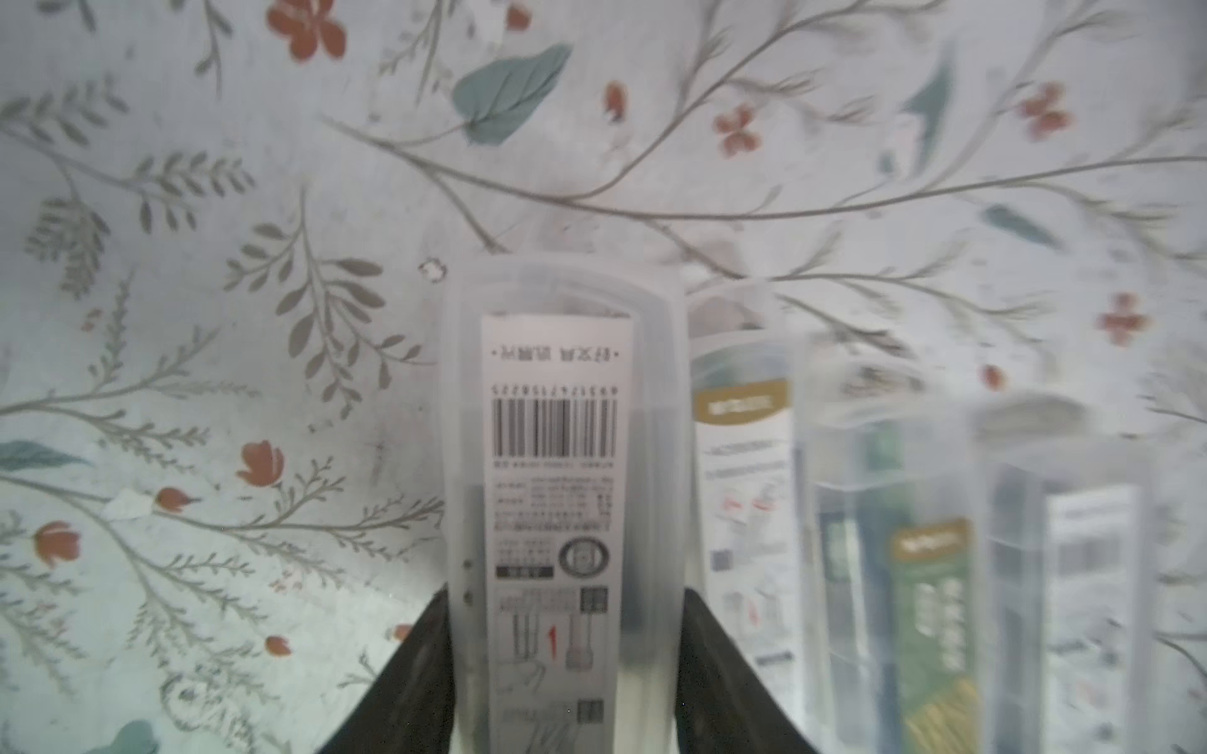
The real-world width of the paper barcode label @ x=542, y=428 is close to 1.2 centimetres.
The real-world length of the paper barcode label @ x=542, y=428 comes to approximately 2.2 centimetres.
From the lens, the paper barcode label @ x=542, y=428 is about 7.4 centimetres away.
